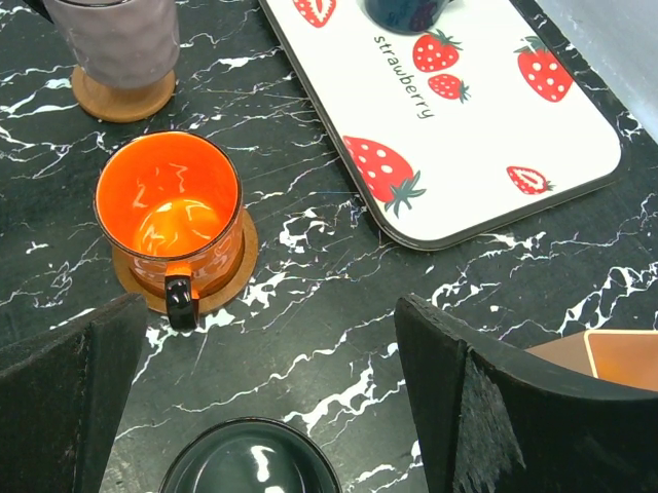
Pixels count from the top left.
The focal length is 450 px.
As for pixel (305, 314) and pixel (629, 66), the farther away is pixel (629, 66).
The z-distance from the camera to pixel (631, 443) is 0.054 m.
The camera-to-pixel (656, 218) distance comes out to 0.434 m.
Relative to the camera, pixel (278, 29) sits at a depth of 0.433 m.
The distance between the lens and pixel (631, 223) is 0.426 m.
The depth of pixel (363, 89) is 0.431 m.
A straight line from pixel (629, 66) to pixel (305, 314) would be 0.436 m long.
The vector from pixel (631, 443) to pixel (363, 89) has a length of 0.414 m.
